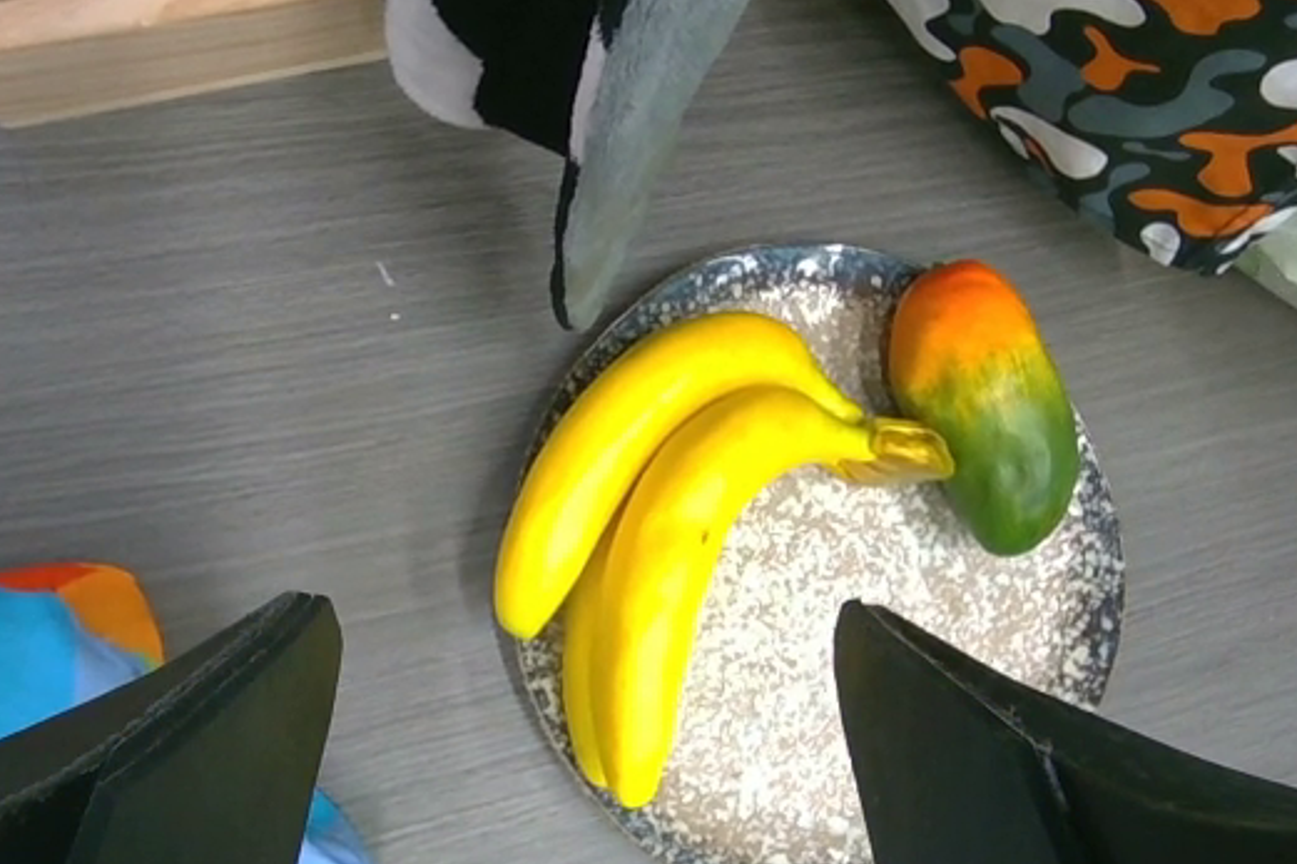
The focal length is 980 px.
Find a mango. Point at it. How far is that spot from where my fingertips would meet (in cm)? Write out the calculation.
Where the fingertips would meet: pixel (582, 618), depth ≈ 14.9 cm
Mango: pixel (987, 392), depth ≈ 37.7 cm
Ahead = object depth - fingertip depth = 37.7 - 14.9 = 22.8 cm
Right of the fingertips ≈ 15.1 cm
Down from the fingertips ≈ -5.9 cm
Distance = √(ahead² + right² + down²) = √(22.8² + 15.1² + (-5.9)²) = 28.0 cm
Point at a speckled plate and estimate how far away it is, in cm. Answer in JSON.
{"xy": [1064, 643], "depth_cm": 43.1}
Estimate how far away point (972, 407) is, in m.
0.380
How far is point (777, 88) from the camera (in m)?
0.436
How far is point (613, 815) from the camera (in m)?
0.369
